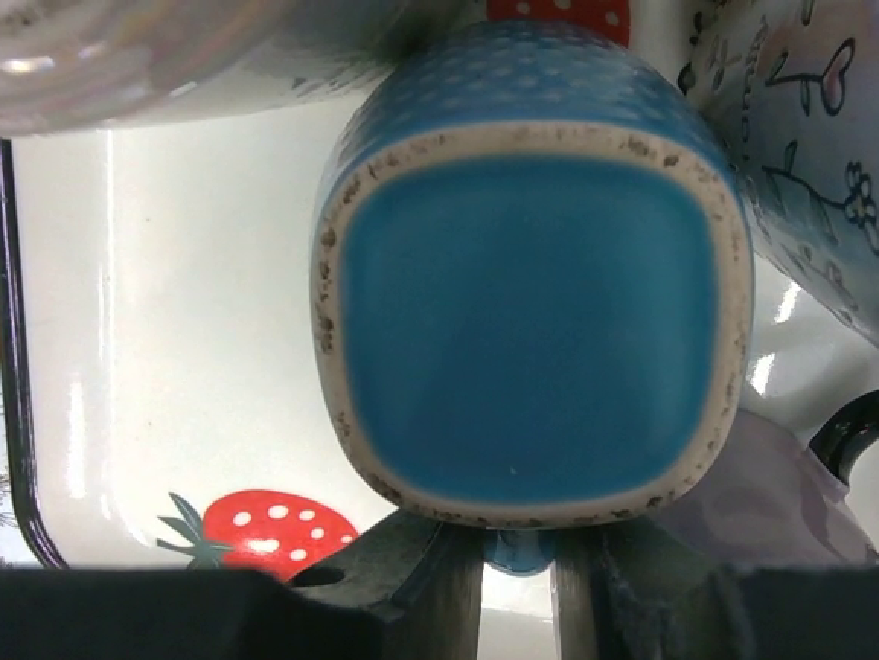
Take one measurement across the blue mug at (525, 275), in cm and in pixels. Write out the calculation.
True span ≈ 4.9 cm
Edge pixels: (311, 275), (751, 275)
Apparent span = 751 - 311 = 440 px
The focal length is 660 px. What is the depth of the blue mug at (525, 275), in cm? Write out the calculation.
Depth = focal length · true span / apparent span = 660 · 4.9 / 440 = 7.4 cm
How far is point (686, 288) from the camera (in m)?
0.07
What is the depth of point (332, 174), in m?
0.08
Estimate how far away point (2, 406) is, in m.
0.18
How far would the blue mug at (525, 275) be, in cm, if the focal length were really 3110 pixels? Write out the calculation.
Depth = focal length · true span / apparent span = 3110 · 4.9 / 440 = 34.6 cm
